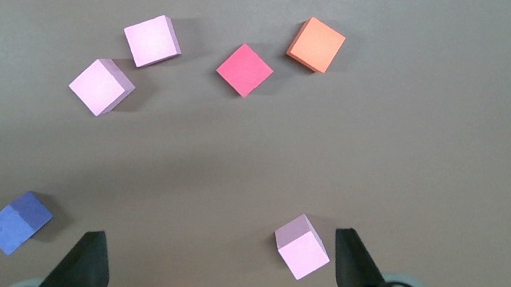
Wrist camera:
With the light blue block located at (x=21, y=218) as the goal, is the required motion of the pink block located at (x=101, y=86) to the left or to the right in the image?
A. right
B. left
-> B
With the pink block located at (x=101, y=86) as the reference, is the pink foam cube located at (x=300, y=246) to its left or right in the image?
A. right
B. left
-> A
Ignoring left and right, is the pink block located at (x=101, y=86) up or down from the light blue block located at (x=21, y=218) in the picture?
A. up
B. down
-> A
